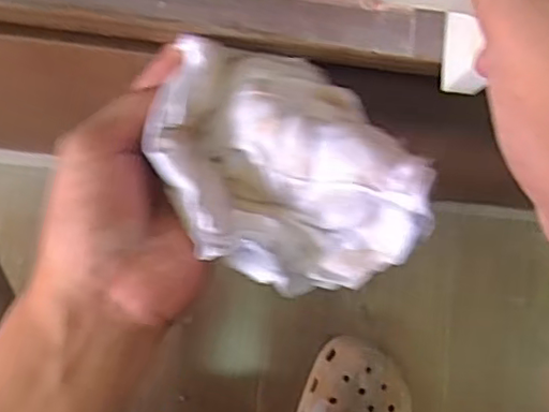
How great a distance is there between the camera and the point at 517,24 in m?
0.175

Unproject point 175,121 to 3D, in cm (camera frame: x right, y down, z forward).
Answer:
(-4.6, -3.9, 30.4)

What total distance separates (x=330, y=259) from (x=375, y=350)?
1.250 feet

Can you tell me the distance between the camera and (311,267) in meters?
0.327

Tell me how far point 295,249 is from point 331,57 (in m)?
0.100

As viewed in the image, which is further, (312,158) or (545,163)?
(312,158)

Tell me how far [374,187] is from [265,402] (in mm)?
456

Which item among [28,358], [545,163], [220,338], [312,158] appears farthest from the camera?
[220,338]

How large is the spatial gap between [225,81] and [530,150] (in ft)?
0.604

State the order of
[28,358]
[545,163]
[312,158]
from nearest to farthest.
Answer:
[545,163] < [28,358] < [312,158]

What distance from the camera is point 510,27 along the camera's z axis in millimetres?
177

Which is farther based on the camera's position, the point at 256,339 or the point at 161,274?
the point at 256,339

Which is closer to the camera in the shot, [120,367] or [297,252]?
[120,367]

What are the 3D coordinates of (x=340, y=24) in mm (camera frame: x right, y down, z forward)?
(33, -92, 336)

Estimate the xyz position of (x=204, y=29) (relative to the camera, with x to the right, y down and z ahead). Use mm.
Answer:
(-35, -88, 328)

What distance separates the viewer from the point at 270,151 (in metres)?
0.308

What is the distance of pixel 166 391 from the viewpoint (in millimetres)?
683

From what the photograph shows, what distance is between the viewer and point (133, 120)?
0.304 meters

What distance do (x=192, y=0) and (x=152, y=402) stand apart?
472mm

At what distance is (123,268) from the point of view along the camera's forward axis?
0.940ft

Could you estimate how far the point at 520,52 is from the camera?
177mm

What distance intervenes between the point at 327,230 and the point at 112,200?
106 mm

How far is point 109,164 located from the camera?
293 mm
